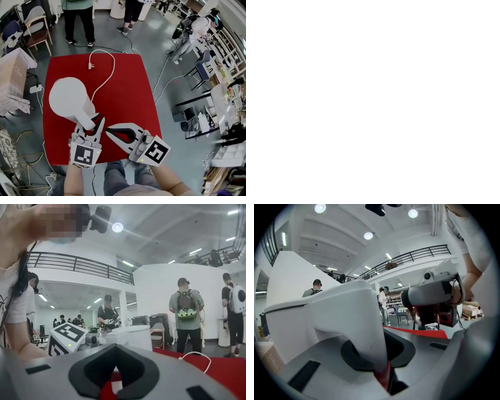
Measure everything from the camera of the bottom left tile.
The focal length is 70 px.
Q: Find the real distance, not the image one, between the surface at <137, 278> and the surface at <137, 246>. Answer in m. Return JSON.
A: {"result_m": 2.06}
Q: Which sits further from the lens, the surface at <144, 309> or the surface at <137, 246>? Return JSON.
A: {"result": "surface at <137, 246>"}
Q: What distance is the surface at <137, 278> from the camera at? Answer in m. Return JSON.
A: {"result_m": 3.64}
Q: Has the surface at <172, 253> got more than 2 m of space between it and the camera? Return JSON.
A: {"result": true}
Q: What's the distance to the surface at <121, 267> from the camera position? Answer in m. Return JSON.
A: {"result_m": 3.96}
Q: What depth does the camera see the surface at <137, 247> at? Answer in m. Return JSON.
A: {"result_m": 3.88}
